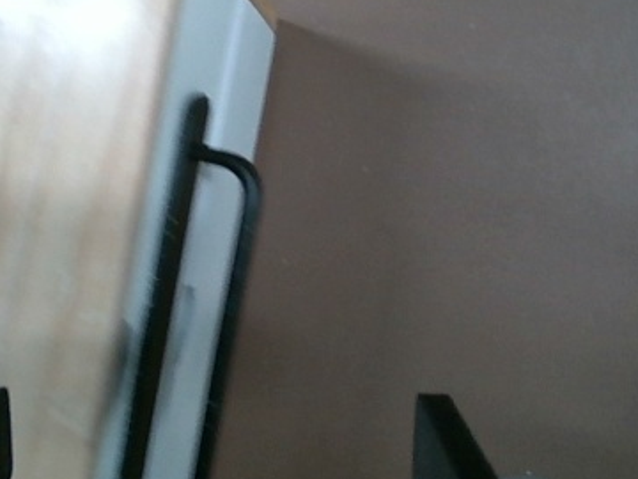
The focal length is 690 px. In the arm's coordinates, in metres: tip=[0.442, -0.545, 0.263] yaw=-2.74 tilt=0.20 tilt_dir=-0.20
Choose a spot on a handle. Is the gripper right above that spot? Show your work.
Handle: at (225, 325)
Going straight down, the gripper lands at: (312, 280)
Gap right in the picture ≈ -0.021 m
Gap up in the picture ≈ 0.004 m
Picture right, in the arm's axes = (cos(yaw), sin(yaw)) = (cos(-2.74), sin(-2.74)) = (-0.920, -0.391)
Picture up, in the arm's axes = (-sin(yaw), cos(yaw)) = (0.391, -0.920)
Move = gap right · picture right + gap up · picture up = -0.021 · (-0.920, -0.391) + 0.004 · (0.391, -0.920) = (0.021, 0.005) m
Target = tip + move = (0.442, -0.545) + (0.021, 0.005) = (0.463, -0.540) m
Distance to move = √(0.021² + 0.005²) = 0.022 m
Lined up (within 0.02 m)? 0.022 ≥ 0.02, so no
